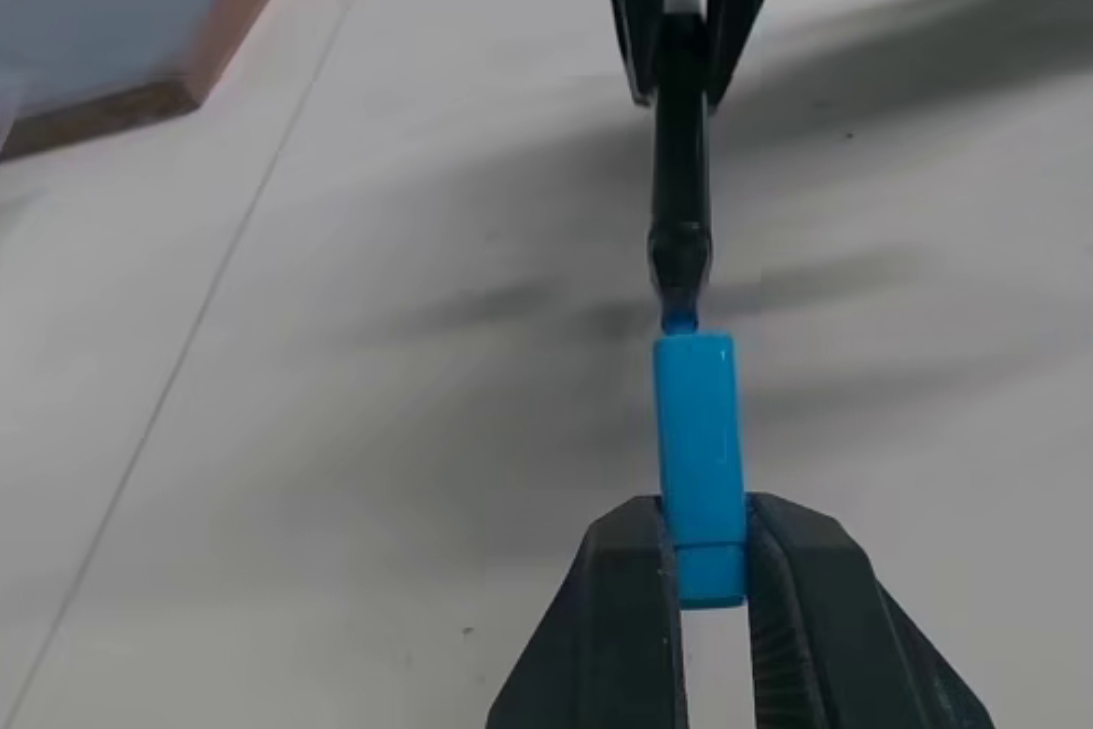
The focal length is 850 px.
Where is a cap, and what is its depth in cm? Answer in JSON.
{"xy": [697, 456], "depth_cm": 10.1}
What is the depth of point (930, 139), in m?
0.23
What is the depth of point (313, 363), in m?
0.25
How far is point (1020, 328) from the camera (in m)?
0.18
